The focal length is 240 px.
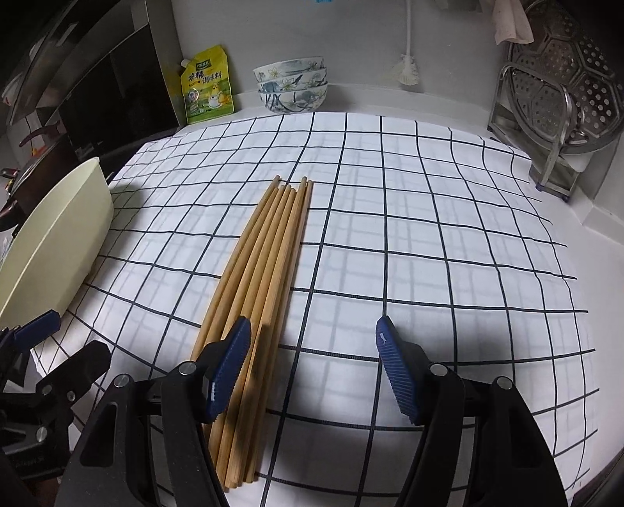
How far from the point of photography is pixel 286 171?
23.6cm

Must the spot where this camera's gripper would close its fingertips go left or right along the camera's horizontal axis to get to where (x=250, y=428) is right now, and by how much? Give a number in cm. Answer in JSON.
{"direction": "left", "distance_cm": 3.3}

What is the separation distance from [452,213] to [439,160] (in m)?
0.100

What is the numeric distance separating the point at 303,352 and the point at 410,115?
43.1 centimetres

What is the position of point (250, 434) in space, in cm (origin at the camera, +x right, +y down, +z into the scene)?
(-3.2, 8.6, 9.8)

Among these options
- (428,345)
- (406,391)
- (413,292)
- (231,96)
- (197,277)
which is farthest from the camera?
(231,96)

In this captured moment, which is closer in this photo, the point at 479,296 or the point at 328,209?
the point at 479,296

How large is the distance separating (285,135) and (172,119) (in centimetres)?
33.1

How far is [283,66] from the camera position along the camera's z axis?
0.249 m

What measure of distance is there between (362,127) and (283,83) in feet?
0.442

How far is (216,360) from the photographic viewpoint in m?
0.079

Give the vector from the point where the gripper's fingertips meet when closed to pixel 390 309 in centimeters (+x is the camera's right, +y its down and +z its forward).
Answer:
(4.6, -1.0, 1.0)

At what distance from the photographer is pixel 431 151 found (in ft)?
0.807

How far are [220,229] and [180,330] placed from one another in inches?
3.62

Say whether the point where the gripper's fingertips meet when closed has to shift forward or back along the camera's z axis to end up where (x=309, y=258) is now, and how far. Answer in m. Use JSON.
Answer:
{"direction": "forward", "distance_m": 0.037}

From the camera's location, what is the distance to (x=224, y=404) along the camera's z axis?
72 mm

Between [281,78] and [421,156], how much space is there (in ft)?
0.728

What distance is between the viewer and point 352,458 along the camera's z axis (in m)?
0.090

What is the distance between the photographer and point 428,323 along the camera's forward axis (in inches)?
5.16

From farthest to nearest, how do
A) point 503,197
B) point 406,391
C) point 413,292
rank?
1. point 503,197
2. point 413,292
3. point 406,391

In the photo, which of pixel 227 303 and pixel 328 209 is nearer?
pixel 227 303

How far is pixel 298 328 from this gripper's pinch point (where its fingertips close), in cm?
1.3

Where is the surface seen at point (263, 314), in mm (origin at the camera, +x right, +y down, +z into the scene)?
(-30, 29, 139)

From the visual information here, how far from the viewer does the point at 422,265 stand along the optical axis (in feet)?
0.513

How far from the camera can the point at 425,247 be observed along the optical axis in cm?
16.5

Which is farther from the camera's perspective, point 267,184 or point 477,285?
point 267,184

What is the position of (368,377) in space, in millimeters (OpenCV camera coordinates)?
(29, 60, 117)
